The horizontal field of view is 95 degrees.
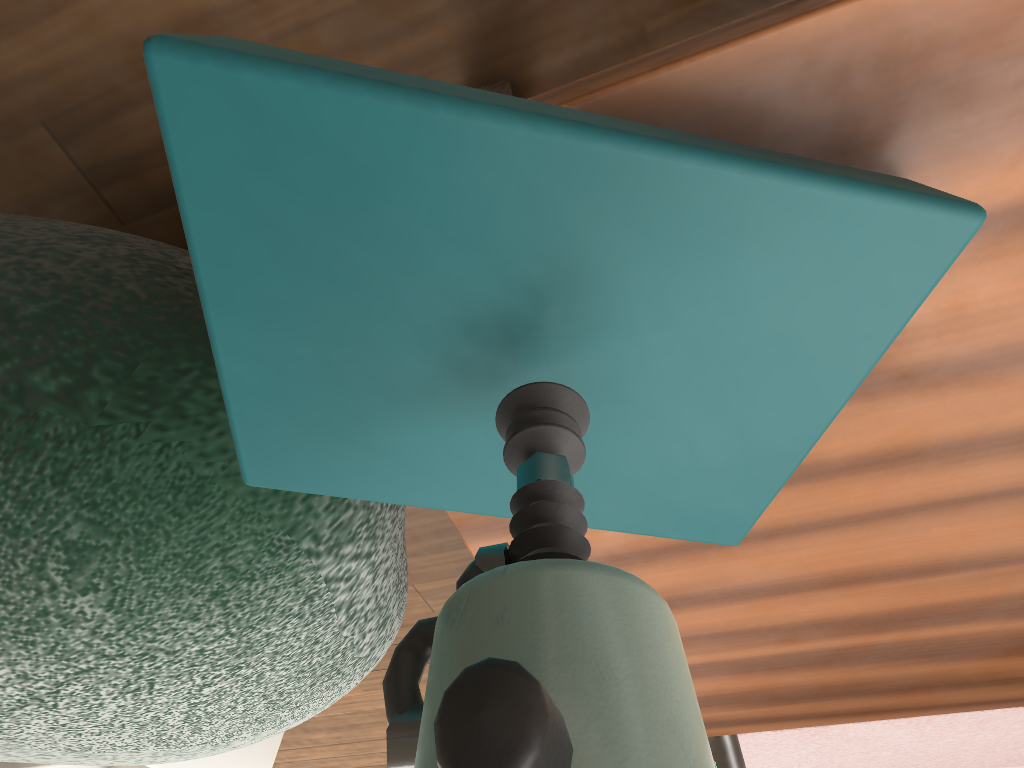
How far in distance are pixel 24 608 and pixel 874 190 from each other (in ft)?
1.80

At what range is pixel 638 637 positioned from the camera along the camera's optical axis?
61mm

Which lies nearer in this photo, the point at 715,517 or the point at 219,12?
the point at 715,517

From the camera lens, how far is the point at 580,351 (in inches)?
5.46

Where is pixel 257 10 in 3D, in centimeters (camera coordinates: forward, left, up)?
(53.7, 29.1, 42.8)

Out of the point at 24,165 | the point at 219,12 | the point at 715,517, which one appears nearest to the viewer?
the point at 715,517

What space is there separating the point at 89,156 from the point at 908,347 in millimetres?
897

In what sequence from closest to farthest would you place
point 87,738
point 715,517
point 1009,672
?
point 715,517
point 1009,672
point 87,738

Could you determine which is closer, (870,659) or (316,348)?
(316,348)

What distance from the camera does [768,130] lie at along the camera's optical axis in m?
0.13

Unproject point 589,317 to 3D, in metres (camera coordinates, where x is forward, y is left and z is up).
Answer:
(0.132, -0.022, 0.019)

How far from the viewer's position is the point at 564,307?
5.13 inches

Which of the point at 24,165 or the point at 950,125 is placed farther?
the point at 24,165

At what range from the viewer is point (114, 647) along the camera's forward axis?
38.6cm

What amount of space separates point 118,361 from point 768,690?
561 mm

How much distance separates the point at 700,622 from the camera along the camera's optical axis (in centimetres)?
29.4

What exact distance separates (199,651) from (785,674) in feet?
1.62

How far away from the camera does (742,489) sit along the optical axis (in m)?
0.17

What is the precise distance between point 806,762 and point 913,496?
8.061 ft

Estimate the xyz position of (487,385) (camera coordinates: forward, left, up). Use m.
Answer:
(0.146, 0.008, 0.000)

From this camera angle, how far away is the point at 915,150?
13.7 centimetres

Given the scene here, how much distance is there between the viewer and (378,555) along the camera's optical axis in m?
0.55

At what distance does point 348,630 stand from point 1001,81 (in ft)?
2.23
